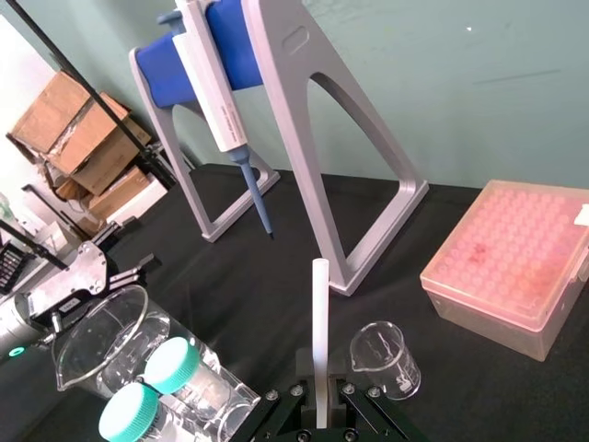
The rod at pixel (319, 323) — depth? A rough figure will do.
16 centimetres
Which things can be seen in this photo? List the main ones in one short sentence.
There is a pipette on a stand, a pink-lidded box, glass beakers, bottles with teal caps, a white rod and some cardboard boxes.
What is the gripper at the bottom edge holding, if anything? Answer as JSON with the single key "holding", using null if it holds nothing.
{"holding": "white rod"}
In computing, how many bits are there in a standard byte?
Eight bits
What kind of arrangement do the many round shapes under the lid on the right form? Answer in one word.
Grid
